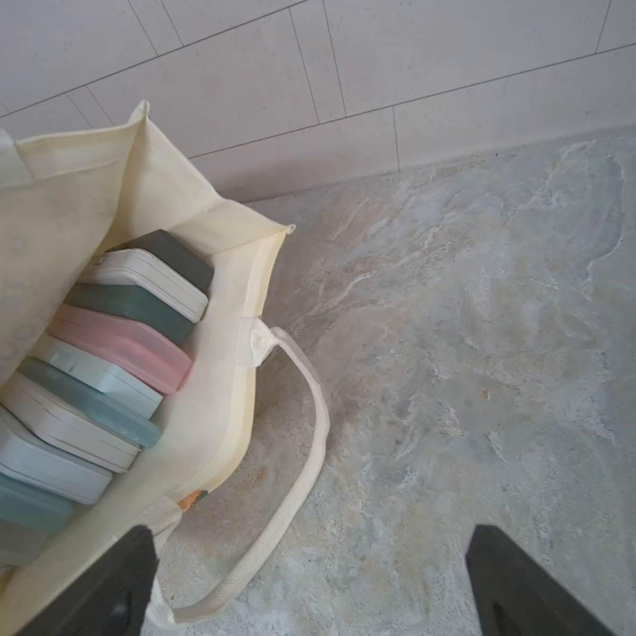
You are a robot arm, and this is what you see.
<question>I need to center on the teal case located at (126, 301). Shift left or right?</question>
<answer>left</answer>
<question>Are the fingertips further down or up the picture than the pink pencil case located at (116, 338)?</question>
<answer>down</answer>
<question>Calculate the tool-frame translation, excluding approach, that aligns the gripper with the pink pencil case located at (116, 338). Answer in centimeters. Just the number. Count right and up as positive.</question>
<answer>(-15.6, -4.0)</answer>
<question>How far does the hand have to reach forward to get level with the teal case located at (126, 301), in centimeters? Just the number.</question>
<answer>20.9</answer>
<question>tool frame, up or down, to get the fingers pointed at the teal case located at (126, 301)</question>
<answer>down</answer>
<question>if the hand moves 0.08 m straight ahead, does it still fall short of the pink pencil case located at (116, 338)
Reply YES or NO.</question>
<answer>YES</answer>
